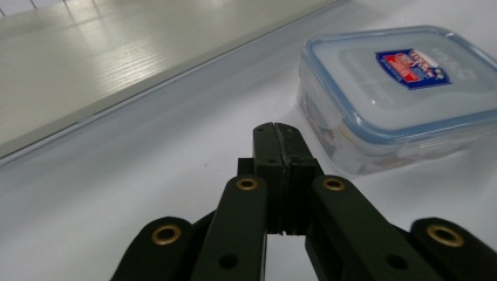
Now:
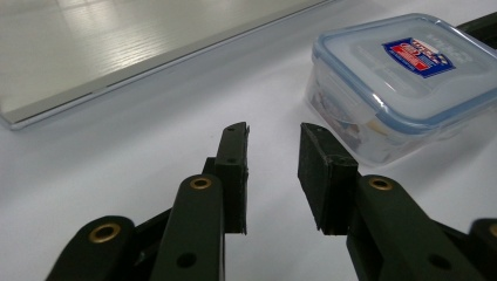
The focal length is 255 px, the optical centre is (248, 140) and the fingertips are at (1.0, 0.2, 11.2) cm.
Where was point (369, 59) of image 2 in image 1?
[355, 66]
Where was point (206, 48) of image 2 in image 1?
[200, 66]
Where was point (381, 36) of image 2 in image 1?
[377, 45]
